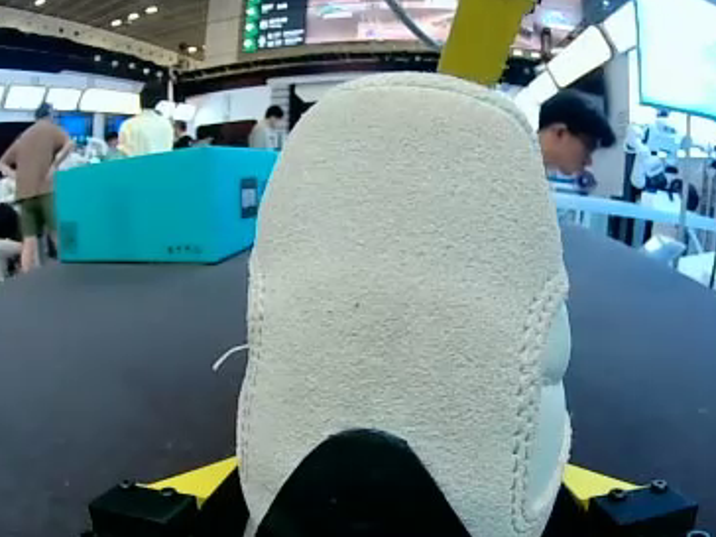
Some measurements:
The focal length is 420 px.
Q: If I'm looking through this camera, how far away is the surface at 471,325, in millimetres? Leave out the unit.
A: 63
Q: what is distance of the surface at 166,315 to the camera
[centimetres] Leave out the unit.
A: 31.1
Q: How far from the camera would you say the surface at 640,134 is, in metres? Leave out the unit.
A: 2.204
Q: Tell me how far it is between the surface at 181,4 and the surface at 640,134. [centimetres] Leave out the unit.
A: 714.0
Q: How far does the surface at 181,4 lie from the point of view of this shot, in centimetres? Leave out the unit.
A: 573.8
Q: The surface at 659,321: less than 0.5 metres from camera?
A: yes
